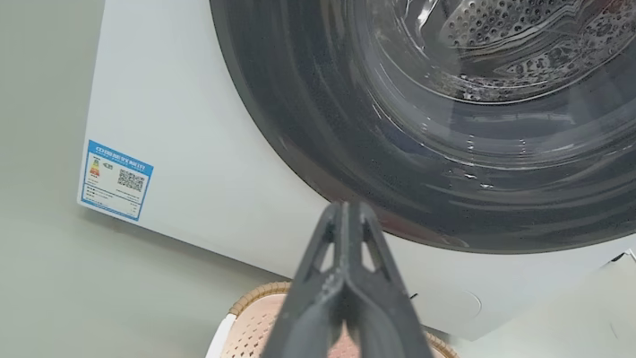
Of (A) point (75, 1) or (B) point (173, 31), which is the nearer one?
(B) point (173, 31)

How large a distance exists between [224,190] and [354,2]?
26.1cm

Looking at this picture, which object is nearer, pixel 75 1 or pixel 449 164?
pixel 449 164

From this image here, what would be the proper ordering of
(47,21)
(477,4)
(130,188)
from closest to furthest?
(477,4) → (130,188) → (47,21)

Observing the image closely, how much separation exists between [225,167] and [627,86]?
406 mm

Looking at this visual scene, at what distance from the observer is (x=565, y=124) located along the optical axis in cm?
41.6

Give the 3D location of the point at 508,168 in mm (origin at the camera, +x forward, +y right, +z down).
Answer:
(425, 188, -10)

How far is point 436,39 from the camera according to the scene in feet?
1.315

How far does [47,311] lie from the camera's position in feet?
1.553

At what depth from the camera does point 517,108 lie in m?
0.423

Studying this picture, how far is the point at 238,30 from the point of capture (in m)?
0.356

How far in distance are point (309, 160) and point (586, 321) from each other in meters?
0.881

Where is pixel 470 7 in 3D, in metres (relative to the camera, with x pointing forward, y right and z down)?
(0.382, 0.133, -0.149)

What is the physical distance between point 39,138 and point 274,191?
353mm

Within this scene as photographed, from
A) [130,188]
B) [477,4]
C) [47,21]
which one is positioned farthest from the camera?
[47,21]

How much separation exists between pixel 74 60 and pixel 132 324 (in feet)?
1.544

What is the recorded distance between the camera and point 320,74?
1.254ft

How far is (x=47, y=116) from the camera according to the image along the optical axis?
0.643 m

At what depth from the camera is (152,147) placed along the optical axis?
1.605 feet

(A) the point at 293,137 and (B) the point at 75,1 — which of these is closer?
(A) the point at 293,137

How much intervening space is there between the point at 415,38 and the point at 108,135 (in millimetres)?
338

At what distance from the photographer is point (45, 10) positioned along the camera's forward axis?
794 mm

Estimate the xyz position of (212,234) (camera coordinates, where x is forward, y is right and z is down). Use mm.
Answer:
(579, -137, 74)
